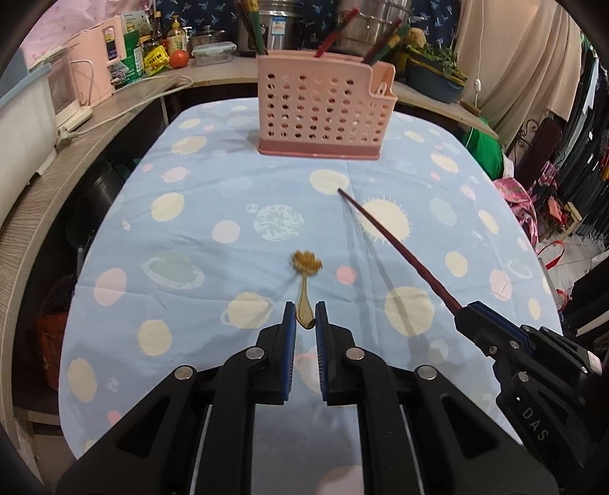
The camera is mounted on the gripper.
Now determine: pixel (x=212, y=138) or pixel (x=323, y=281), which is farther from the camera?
Pixel (x=212, y=138), it's more distant.
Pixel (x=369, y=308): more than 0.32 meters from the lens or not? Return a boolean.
false
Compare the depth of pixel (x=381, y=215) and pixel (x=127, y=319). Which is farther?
Pixel (x=381, y=215) is deeper.
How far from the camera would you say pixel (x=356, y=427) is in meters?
I'd estimate 0.138 meters.
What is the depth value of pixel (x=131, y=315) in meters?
It's roughly 0.168 meters from the lens.
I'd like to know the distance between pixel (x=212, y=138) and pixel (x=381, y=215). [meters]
approx 0.292 meters
